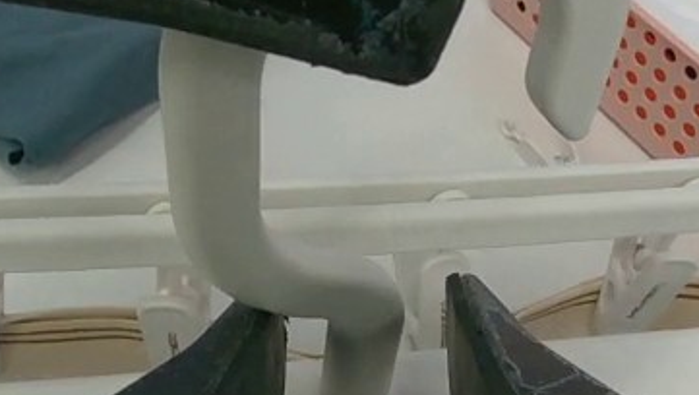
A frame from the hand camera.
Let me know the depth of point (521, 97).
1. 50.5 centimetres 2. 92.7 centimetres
1
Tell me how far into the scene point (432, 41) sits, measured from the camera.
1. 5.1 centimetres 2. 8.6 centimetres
2
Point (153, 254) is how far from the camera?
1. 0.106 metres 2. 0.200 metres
2
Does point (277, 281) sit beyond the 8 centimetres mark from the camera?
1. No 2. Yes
2
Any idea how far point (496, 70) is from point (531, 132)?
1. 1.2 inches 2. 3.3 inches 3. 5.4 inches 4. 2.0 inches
4
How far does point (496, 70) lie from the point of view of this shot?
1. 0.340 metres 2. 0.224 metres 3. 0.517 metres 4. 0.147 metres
3
